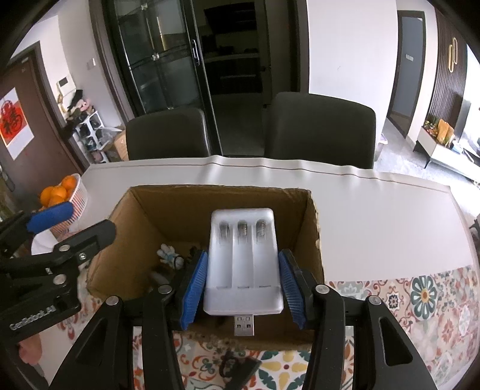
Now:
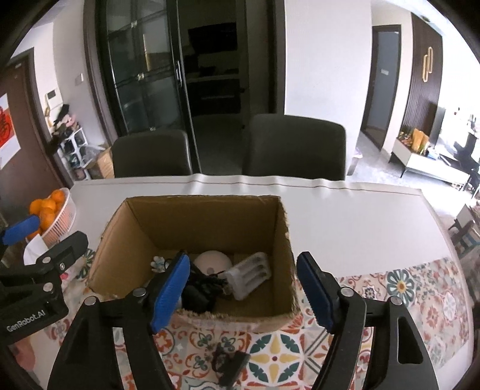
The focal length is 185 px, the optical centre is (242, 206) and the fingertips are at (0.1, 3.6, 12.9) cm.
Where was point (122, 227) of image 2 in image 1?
[125, 218]
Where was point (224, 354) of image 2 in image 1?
[233, 359]
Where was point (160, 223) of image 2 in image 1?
[168, 214]
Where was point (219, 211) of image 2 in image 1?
[235, 205]
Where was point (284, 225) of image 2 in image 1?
[315, 229]
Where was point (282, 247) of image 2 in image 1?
[310, 254]
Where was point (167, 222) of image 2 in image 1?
[176, 213]
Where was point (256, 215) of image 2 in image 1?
[279, 211]
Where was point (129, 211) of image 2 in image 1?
[134, 200]
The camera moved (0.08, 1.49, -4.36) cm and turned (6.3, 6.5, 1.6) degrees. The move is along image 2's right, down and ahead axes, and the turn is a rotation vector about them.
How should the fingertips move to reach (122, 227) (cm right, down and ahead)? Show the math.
In image 1: (125, 218)
Lens distortion: too large to triangulate
Estimated depth: about 23.6 cm
Right of the camera: about -18.2 cm
Down from the camera: about 3.2 cm
Offset = (right, down, depth) - fingertips = (-18.2, 3.2, 23.6) - (0.1, 3.6, 12.9) = (-18.3, -0.4, 10.7) cm
Would closing now pinch that exact spot? no
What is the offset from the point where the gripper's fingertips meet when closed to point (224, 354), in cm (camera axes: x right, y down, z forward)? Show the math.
In image 1: (233, 359)
Lens distortion: too large to triangulate
Estimated depth: about 21.3 cm
Right of the camera: about -2.8 cm
Down from the camera: about 22.5 cm
Offset = (right, down, depth) - fingertips = (-2.8, 22.5, 21.3) - (0.1, 3.6, 12.9) = (-2.9, 18.9, 8.4) cm
Would closing now pinch that exact spot? no
